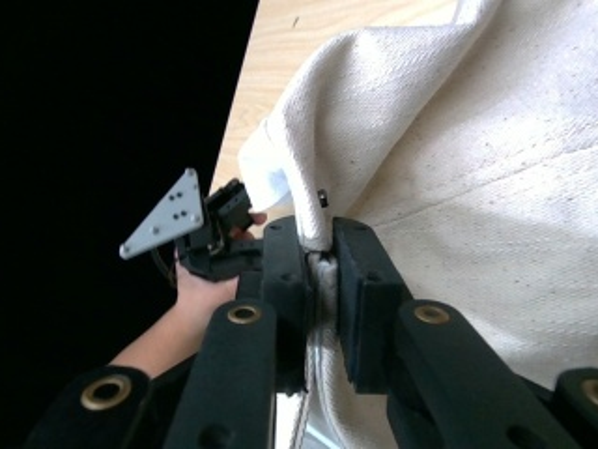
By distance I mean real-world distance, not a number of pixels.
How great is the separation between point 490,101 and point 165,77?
1.037 metres

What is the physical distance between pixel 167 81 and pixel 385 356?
111.5 centimetres

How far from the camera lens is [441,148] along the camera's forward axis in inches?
6.80

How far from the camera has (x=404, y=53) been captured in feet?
0.430

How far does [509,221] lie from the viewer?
165 mm

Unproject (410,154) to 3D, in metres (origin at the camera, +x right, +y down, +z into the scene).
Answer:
(0.047, -0.030, 0.175)

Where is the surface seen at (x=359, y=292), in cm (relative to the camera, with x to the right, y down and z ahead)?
(1.2, 1.3, 7.9)

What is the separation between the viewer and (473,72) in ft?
0.543

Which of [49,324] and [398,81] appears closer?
[398,81]

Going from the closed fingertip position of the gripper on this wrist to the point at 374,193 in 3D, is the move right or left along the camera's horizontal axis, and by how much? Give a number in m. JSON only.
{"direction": "right", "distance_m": 0.029}

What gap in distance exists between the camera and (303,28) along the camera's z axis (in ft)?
1.716

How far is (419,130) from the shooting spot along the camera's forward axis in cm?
17.3

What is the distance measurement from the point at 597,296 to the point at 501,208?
4.4 centimetres

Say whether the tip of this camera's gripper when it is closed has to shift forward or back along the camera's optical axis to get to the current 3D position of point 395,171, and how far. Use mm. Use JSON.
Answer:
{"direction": "forward", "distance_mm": 63}

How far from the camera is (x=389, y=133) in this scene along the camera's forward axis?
0.144 m

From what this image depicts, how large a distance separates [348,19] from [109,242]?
0.915m

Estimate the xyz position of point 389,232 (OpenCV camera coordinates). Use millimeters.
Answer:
(39, 4, 180)

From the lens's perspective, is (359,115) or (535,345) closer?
(359,115)

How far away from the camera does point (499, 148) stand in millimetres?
165

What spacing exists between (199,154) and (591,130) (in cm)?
109.4

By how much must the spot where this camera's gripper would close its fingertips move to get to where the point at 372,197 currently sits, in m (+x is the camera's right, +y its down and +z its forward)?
(0.028, -0.018, 0.064)

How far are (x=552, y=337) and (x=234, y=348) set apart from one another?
0.143 metres

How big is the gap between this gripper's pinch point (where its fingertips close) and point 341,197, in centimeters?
4.4

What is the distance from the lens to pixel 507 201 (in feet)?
0.543

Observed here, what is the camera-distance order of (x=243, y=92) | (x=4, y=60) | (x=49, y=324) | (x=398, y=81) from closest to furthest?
1. (x=398, y=81)
2. (x=243, y=92)
3. (x=4, y=60)
4. (x=49, y=324)

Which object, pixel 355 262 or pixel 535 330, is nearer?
pixel 355 262

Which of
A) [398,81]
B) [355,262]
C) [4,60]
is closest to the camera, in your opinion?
[355,262]
